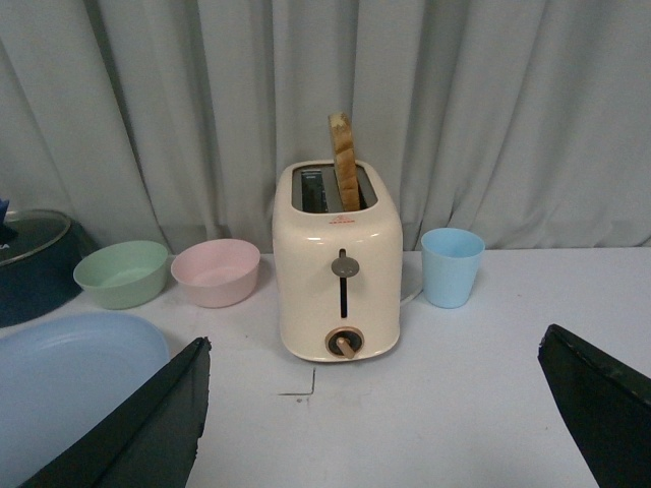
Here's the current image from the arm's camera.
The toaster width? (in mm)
roughly 120 millimetres

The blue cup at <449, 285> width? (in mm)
roughly 63 millimetres

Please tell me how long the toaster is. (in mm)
roughly 183 millimetres

